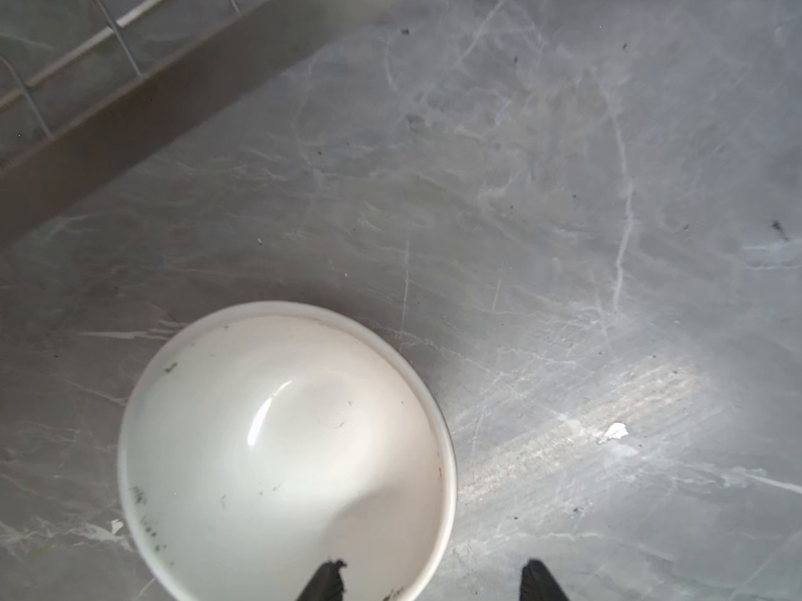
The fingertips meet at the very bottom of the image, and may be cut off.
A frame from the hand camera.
1. Does the white bowl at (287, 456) lie left or right of the jaws?
left
2. how far till the fingertips are even with the white bowl
A rough figure will do.
0.10 m
